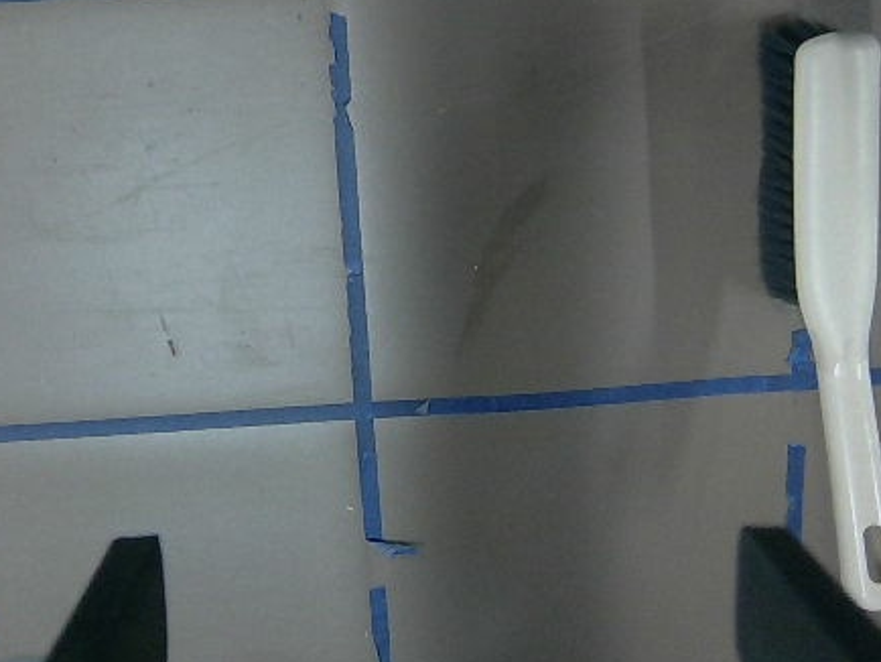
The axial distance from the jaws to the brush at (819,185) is 28.3 centimetres.
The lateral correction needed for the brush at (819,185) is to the right.
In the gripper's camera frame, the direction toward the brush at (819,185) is up.
